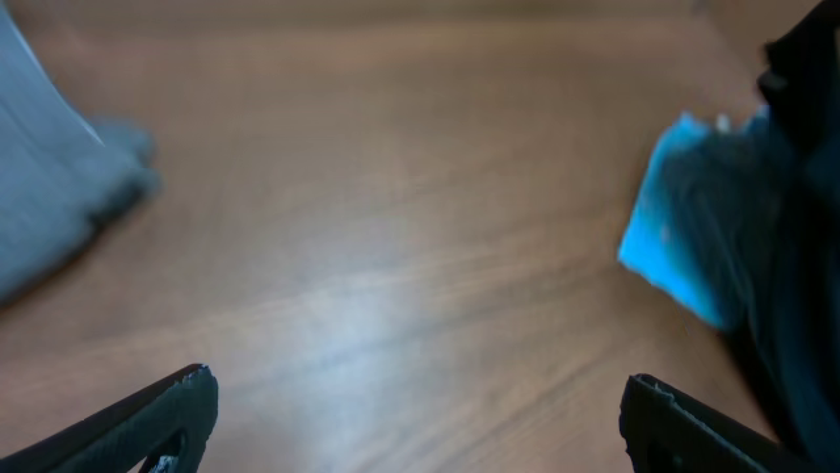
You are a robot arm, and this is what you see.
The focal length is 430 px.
Input: Sideways, where's the grey garment at (x=76, y=176) compared to the fingertips?
Output: Left 0.288 meters.
Input: Robot, how far forward along the gripper's pointing direction is the grey garment at (x=76, y=176) from your fingertips?
Output: 0.268 meters.
